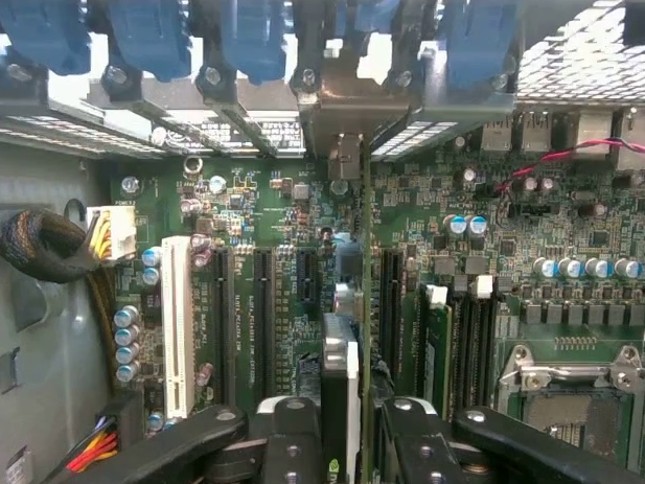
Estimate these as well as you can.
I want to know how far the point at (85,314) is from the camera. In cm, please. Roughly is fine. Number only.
19
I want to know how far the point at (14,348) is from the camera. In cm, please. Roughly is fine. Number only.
15
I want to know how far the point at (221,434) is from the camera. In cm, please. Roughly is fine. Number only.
9
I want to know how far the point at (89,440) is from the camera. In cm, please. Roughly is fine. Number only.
17
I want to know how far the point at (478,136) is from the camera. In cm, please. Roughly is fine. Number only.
18
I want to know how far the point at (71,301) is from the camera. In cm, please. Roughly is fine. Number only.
18
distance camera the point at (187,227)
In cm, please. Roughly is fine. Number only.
20
